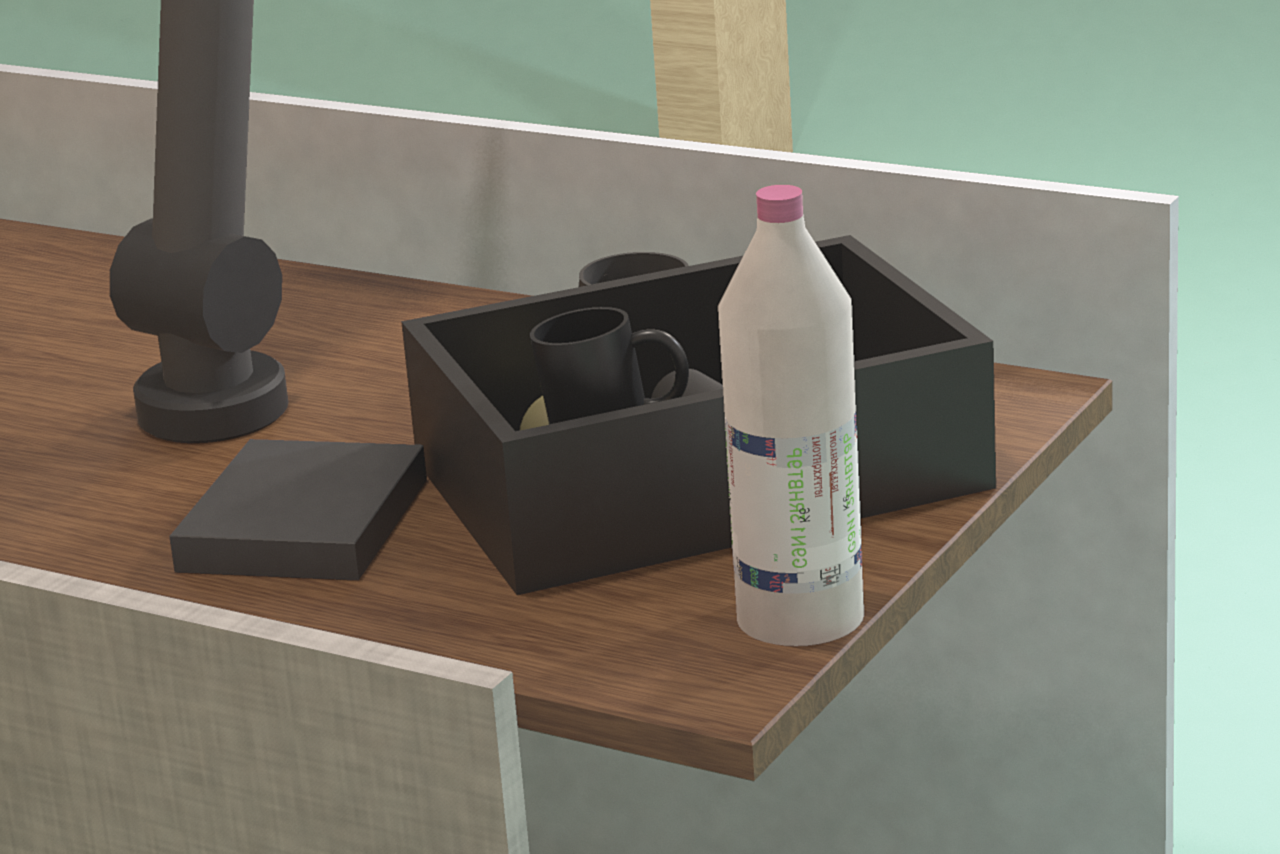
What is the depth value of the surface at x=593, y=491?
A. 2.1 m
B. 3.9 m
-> A
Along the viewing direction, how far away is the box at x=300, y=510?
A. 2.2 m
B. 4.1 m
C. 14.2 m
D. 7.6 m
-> A
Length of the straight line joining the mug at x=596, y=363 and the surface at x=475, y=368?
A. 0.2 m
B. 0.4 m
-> A
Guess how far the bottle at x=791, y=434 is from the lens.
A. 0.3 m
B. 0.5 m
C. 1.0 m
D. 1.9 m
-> D
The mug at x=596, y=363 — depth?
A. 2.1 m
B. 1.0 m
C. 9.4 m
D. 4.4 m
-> A
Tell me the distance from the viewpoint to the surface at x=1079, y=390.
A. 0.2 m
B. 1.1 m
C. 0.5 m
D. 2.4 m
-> D
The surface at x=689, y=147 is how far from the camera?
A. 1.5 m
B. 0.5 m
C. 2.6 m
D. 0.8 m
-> C
